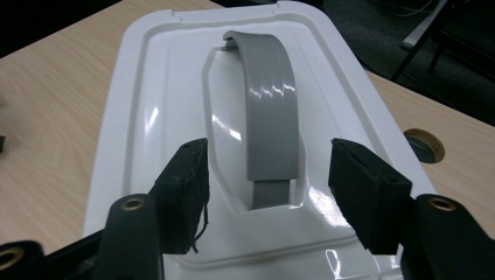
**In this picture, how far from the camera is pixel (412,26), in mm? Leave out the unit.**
1536

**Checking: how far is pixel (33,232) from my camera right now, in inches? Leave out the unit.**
9.5

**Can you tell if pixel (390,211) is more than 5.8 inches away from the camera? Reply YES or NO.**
NO

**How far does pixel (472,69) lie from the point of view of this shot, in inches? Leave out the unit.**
50.5

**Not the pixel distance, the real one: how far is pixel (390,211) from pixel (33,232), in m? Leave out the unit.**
0.306

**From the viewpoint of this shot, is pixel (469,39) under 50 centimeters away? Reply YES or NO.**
NO

